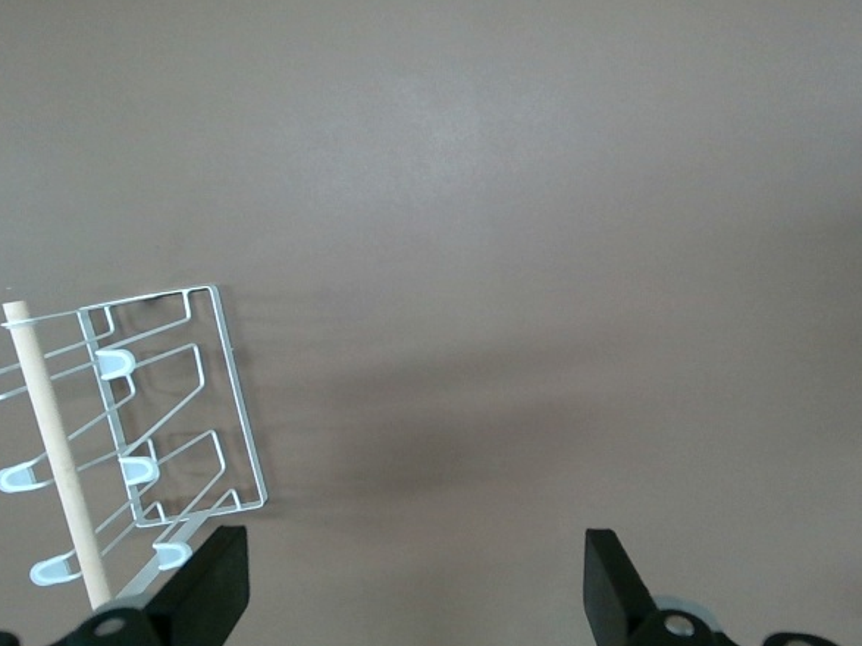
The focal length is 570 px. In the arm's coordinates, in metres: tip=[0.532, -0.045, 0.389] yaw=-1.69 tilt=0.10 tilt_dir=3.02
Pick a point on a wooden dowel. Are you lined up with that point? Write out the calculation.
Wooden dowel: at (31, 360)
Where the gripper would land: (444, 312)
Offset right in the image ≈ -0.266 m
Offset up in the image ≈ 0.003 m
Image right, in the arm's axes = (cos(yaw), sin(yaw)) = (cos(-1.69), sin(-1.69)) = (-0.119, -0.993)
Image up, in the arm's axes = (-sin(yaw), cos(yaw)) = (0.993, -0.119)
Move = offset right × image right + offset up × image up = -0.266 × (-0.119, -0.993) + 0.003 × (0.993, -0.119) = (0.035, 0.264) m
Goal = tip + move = (0.532, -0.045) + (0.035, 0.264) = (0.567, 0.219) m
Distance to move = √(0.035² + 0.264²) = 0.266 m
Lined up (within 0.02 m)? 0.266 ≥ 0.02, so no
